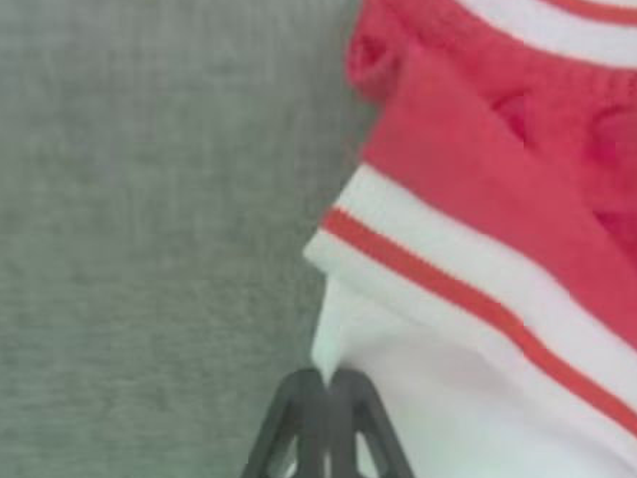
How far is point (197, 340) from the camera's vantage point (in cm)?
12.9

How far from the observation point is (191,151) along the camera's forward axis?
12.9 cm

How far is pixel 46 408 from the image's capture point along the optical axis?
0.127 metres

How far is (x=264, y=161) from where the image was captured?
13.0 centimetres

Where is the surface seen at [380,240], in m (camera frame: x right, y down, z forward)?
(0.010, 0.000, 0.112)

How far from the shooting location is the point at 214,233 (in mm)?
129

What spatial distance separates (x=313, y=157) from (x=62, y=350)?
5.8 centimetres

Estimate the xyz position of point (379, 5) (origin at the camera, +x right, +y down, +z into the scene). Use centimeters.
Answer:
(1.0, -3.8, 12.1)

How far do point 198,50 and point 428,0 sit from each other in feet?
0.134

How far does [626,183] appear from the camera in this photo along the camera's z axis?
0.122 metres

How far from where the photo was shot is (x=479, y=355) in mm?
113

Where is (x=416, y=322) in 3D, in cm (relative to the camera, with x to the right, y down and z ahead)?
(1.6, 1.3, 11.1)

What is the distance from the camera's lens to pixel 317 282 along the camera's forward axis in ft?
0.427

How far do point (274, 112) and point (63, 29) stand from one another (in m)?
0.039

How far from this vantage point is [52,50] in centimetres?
12.7

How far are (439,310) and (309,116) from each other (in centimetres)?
4.4

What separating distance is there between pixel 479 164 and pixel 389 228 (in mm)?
19

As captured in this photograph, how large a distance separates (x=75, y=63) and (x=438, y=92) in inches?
2.48
